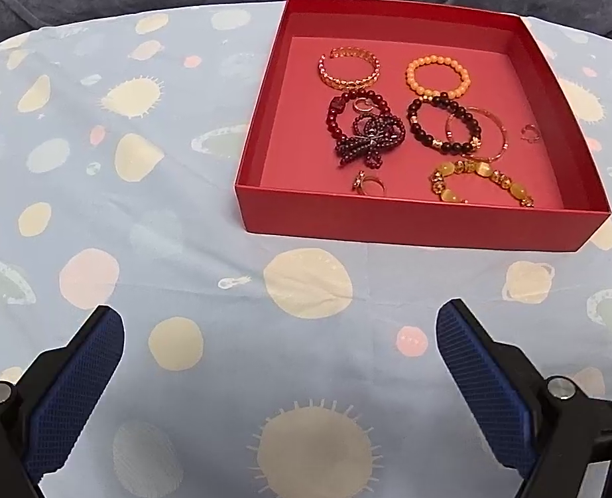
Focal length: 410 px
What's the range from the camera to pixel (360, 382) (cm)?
21.8 centimeters
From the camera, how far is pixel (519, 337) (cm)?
22.4 centimeters
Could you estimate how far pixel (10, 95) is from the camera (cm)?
35.8 centimeters
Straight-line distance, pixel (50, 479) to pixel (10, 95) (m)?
0.409 meters
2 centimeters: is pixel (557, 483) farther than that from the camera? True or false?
true
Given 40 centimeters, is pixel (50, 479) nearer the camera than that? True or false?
true
